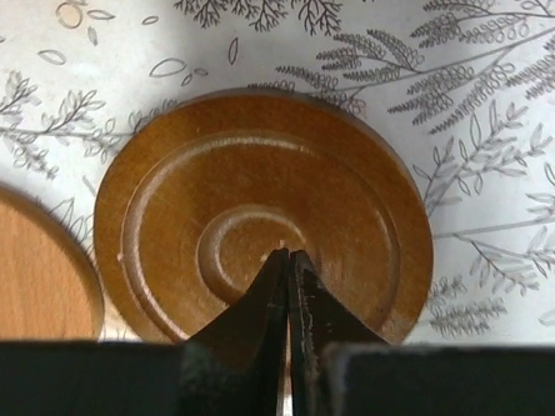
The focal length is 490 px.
<question>Say which is more distant from the camera: the point at column 444, row 261 or the point at column 444, row 35.
A) the point at column 444, row 35 B) the point at column 444, row 261</question>
<answer>B</answer>
<question>How much distance separates the camera from the point at column 278, row 165?
A) 14 cm B) 25 cm</question>
<answer>A</answer>
<question>I need to know: is the point at column 480, row 294 over 8 cm from the camera?
A) No B) Yes</question>
<answer>B</answer>
<question>If you measured straight from the point at column 480, row 294 to the point at column 444, row 261 with a ruler, what would you get?</question>
<answer>2 cm</answer>
<question>How far from the camera would you say the point at column 449, row 143 is?
A) 5 cm B) 7 cm C) 14 cm D) 10 cm</question>
<answer>C</answer>
<question>Tell me the distance from the viewpoint to the point at column 373, row 224.
A) 8 cm B) 48 cm C) 14 cm D) 26 cm</question>
<answer>C</answer>
<question>distance camera the point at column 164, row 161
A) 7 cm B) 10 cm C) 15 cm</question>
<answer>C</answer>
